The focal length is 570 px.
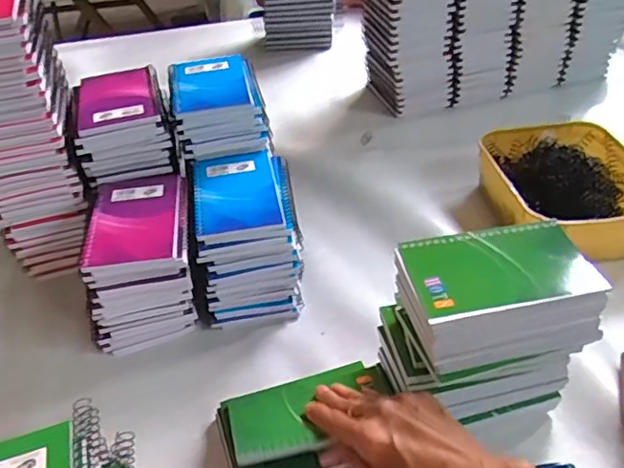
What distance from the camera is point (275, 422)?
43.9 cm

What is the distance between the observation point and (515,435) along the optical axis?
0.48m

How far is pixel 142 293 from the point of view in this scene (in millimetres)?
519

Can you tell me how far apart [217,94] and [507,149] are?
0.37 m

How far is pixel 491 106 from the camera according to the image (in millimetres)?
939

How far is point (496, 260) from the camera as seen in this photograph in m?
0.43

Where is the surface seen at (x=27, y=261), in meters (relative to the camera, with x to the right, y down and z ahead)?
(-0.323, 0.031, 0.638)

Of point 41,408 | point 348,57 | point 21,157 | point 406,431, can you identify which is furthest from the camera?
point 348,57

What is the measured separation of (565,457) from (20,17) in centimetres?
58.8

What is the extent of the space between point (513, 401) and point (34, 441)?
34.9 centimetres

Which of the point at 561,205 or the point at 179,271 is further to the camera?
the point at 561,205

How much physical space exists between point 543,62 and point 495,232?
601 mm

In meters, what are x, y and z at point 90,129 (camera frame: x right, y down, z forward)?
(-0.223, -0.105, 0.568)

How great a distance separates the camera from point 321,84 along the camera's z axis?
102.1 centimetres

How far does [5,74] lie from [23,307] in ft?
0.83

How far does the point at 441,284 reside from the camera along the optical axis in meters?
0.41

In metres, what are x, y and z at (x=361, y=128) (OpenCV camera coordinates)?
(0.077, -0.163, 0.884)

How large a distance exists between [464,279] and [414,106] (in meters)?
0.54

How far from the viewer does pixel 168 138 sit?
1.977ft

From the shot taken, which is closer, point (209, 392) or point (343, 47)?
point (209, 392)

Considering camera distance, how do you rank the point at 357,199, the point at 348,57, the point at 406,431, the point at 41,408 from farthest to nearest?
the point at 348,57 → the point at 357,199 → the point at 41,408 → the point at 406,431

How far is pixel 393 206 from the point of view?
2.298 feet

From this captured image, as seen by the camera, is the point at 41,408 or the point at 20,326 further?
the point at 20,326
